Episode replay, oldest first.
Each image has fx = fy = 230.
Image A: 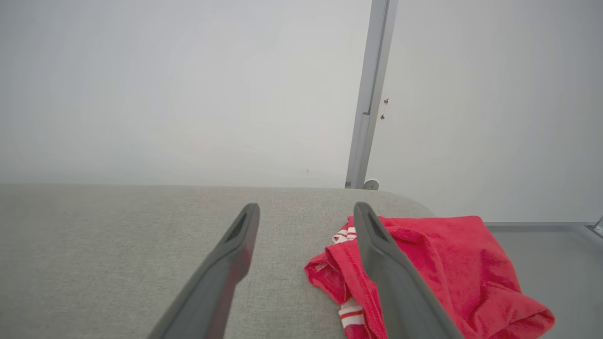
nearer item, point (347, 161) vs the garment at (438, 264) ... the garment at (438, 264)
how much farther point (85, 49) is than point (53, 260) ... 7.3in
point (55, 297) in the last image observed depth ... 8.4in
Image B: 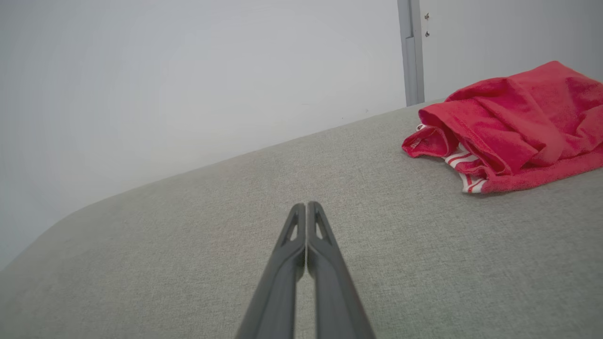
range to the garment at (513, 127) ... 8.4in
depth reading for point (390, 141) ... 13.1in
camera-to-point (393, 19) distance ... 20.1in
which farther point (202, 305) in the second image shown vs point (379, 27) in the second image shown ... point (379, 27) in the second image shown
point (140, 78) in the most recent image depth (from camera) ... 22.7in
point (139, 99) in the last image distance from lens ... 23.7in
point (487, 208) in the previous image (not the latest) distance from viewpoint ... 30.0in
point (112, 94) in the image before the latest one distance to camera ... 18.9in
